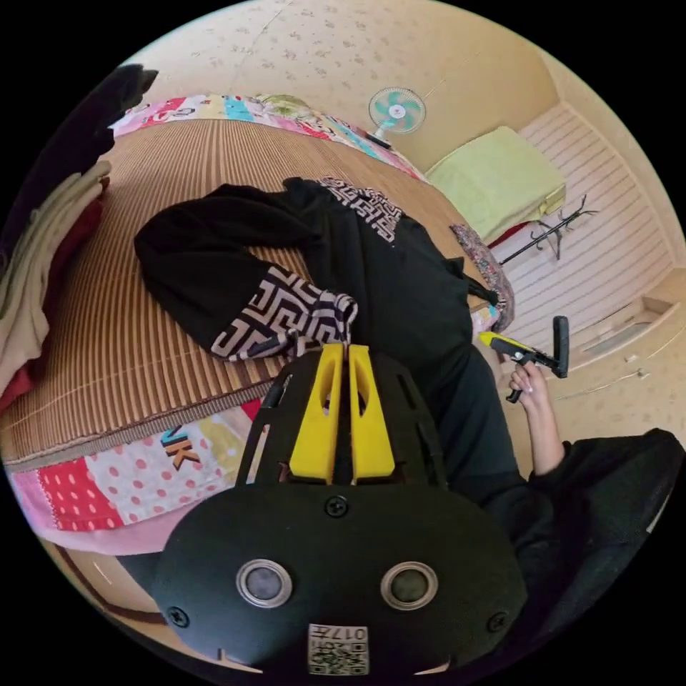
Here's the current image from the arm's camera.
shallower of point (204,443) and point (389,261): Point (204,443)
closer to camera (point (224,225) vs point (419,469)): Point (419,469)
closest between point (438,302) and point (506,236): Point (438,302)
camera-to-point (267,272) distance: 15.9 centimetres
